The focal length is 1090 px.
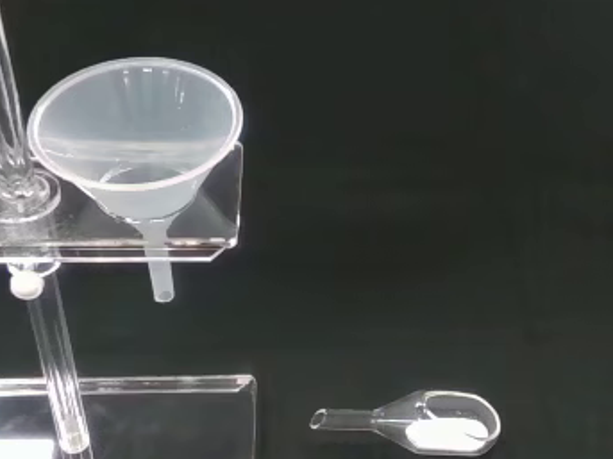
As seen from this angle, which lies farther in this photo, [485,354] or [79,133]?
[485,354]

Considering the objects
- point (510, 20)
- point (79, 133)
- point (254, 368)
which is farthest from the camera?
point (510, 20)

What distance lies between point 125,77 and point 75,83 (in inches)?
0.90

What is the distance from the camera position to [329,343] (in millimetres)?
672

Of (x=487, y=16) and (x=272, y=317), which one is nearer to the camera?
(x=272, y=317)

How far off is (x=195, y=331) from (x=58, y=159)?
23.8 cm

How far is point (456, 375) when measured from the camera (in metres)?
0.653

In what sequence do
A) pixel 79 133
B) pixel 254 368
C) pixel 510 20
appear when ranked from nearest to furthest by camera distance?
pixel 79 133 < pixel 254 368 < pixel 510 20

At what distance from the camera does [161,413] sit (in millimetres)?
629

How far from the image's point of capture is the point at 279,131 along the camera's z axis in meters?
0.841

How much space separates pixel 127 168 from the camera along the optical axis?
50.2cm

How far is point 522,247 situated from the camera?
740 mm

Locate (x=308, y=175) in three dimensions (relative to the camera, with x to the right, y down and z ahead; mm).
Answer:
(1, -39, 799)

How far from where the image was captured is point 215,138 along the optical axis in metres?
0.479

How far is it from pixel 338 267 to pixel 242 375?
11.3 cm

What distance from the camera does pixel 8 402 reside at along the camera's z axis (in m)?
0.637

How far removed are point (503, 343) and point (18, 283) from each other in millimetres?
311

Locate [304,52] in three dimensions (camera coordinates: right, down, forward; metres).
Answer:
(-0.001, -0.151, 0.927)

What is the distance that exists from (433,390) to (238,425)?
117 mm

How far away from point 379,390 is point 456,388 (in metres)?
0.045

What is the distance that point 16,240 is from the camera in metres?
0.473

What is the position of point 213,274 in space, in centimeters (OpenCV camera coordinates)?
(-6.1, 3.0, 72.1)

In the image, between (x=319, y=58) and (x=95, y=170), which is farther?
(x=319, y=58)
